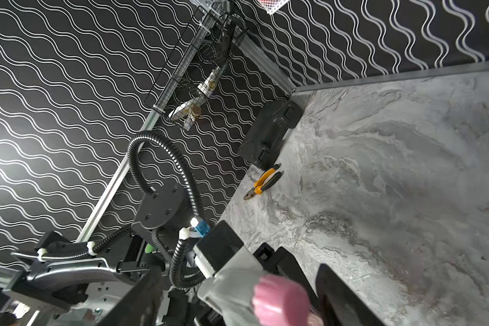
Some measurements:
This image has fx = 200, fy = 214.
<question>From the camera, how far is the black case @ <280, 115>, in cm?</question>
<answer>67.8 cm</answer>
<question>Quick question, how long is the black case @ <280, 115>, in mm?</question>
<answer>233 mm</answer>
